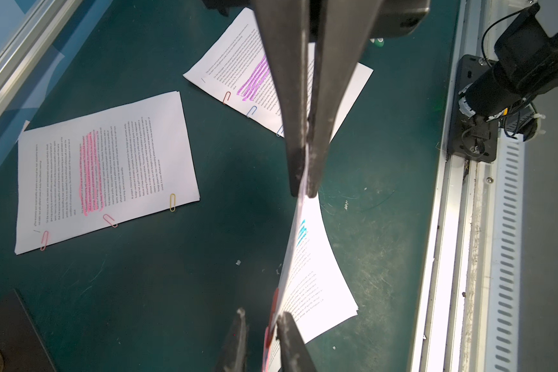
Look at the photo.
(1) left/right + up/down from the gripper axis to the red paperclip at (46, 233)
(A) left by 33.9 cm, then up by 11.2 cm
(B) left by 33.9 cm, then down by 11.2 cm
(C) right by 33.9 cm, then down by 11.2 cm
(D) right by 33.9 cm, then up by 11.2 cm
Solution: B
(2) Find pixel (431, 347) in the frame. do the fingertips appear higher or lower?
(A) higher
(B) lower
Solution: A
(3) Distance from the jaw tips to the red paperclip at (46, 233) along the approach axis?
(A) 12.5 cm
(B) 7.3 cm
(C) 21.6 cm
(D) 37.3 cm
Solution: C
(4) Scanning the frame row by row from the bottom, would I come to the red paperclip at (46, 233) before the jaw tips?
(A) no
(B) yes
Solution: A
